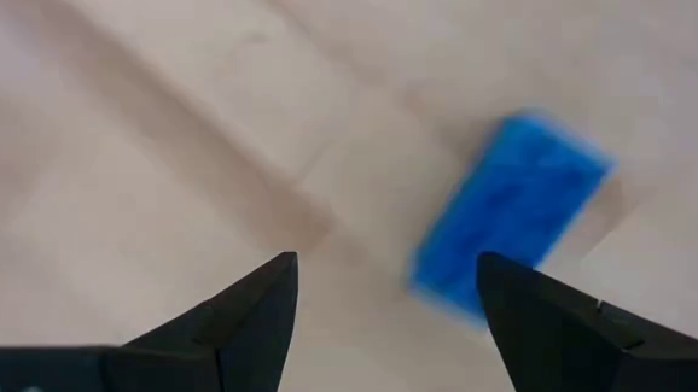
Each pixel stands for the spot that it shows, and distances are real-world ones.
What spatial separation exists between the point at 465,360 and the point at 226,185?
110 mm

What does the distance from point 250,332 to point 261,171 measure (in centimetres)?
7.9

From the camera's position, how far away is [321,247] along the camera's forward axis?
143 millimetres

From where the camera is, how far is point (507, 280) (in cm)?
8.9

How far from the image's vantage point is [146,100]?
0.138 meters

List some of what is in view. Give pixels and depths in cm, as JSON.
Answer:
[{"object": "blue block", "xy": [512, 216], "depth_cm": 11.7}]

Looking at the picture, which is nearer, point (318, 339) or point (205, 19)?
point (205, 19)

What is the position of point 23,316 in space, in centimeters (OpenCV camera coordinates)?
(-13.5, 5.0, 16.1)

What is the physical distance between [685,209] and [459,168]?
76 millimetres

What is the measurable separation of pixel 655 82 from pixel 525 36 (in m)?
0.043

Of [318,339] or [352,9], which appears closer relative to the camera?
[352,9]

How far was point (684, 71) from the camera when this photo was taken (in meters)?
0.121

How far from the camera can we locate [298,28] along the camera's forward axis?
12.9 cm

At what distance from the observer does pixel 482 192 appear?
0.387 ft

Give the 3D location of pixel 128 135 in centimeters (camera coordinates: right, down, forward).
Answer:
(-8.0, -2.2, 14.1)

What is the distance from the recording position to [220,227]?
0.145 m

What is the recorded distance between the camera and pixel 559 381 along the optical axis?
71 mm

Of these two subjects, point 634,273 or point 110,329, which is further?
point 110,329
